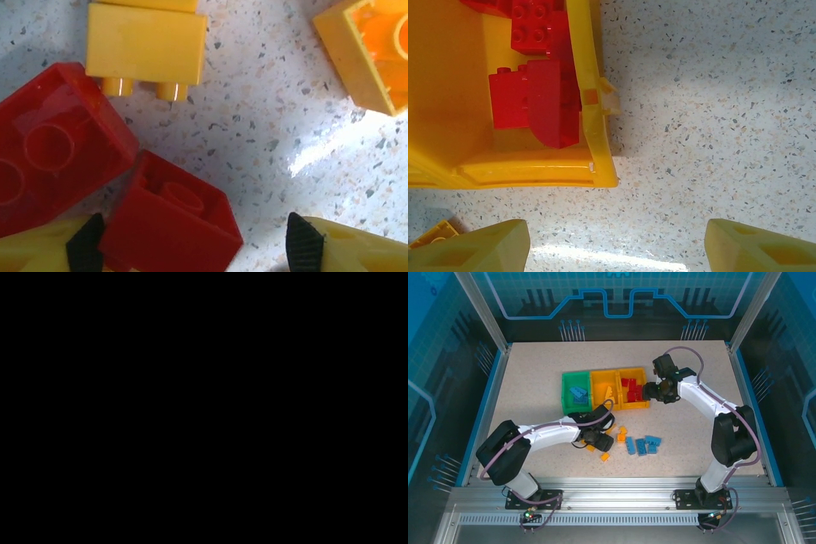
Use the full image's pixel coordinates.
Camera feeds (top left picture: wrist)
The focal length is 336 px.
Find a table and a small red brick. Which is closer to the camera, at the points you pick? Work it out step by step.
Table: at (260, 119), depth ≈ 11.0 cm
Small red brick: at (170, 235), depth ≈ 8.5 cm
Compare the depths: 8.5 < 11.0
Closer to the camera: small red brick
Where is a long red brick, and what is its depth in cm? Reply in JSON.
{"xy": [11, 162], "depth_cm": 8.5}
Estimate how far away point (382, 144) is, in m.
0.113
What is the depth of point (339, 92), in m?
0.110
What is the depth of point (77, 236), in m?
0.075
